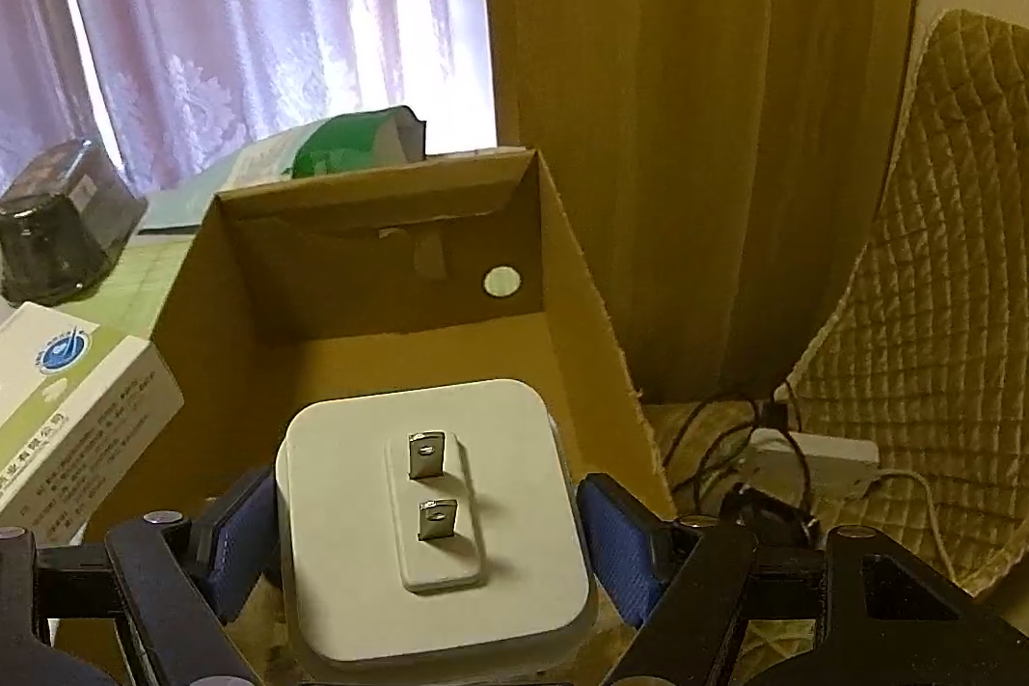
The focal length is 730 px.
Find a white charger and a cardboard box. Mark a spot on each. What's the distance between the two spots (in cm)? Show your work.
White charger: pixel (424, 510), depth ~ 11.4 cm
Cardboard box: pixel (39, 423), depth ~ 17.4 cm
Gap across the image ~ 10.5 cm
Depth gap = 17.4 - 11.4 = 6.0 cm
Straight-line distance = sqrt(gap across the image**2 + depth gap**2) = sqrt(10.5**2 + 6.0**2) = 12.1 cm
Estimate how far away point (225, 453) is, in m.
0.40
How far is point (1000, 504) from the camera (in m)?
0.47
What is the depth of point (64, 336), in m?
0.20
